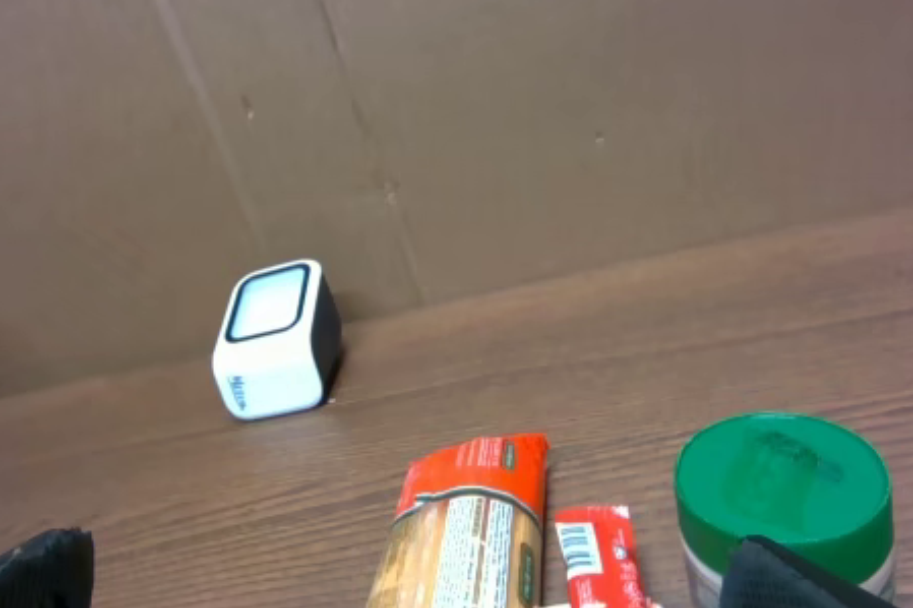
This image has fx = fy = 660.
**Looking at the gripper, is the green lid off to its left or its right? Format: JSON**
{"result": "right"}

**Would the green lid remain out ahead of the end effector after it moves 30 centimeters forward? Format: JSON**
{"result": false}

